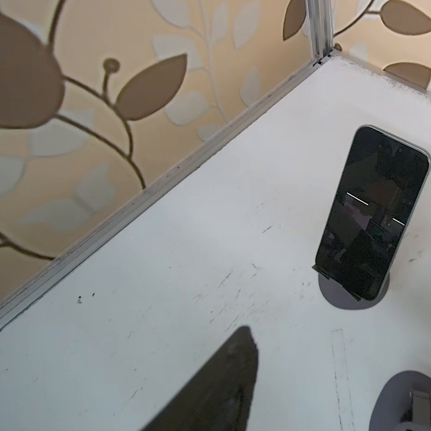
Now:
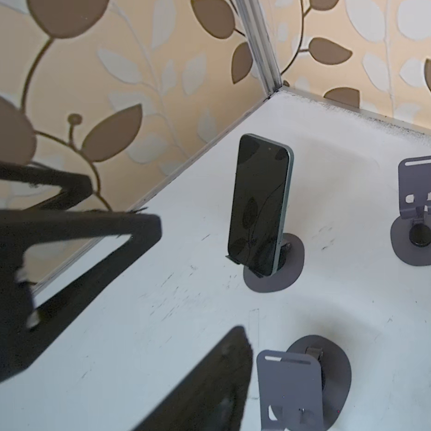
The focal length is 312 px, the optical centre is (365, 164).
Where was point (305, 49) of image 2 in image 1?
[375, 11]
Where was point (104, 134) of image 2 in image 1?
[142, 87]
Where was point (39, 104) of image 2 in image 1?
[69, 41]
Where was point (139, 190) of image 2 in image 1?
[173, 156]
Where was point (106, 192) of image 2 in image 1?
[138, 156]
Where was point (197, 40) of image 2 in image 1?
out of view
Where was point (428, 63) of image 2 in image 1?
out of view
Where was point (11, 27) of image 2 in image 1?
out of view
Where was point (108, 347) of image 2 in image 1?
[161, 360]
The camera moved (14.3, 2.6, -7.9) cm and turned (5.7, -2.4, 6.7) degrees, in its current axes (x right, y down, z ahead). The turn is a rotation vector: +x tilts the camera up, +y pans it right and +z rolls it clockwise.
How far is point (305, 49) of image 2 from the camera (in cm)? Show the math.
Match in image 1: (375, 11)
Lens distortion: small, but non-square pixels can throw off triangulation
Estimated depth ≈ 65.5 cm
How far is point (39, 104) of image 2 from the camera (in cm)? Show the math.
Match in image 1: (69, 41)
Lens distortion: small, but non-square pixels can throw off triangulation
Estimated depth ≈ 42.4 cm
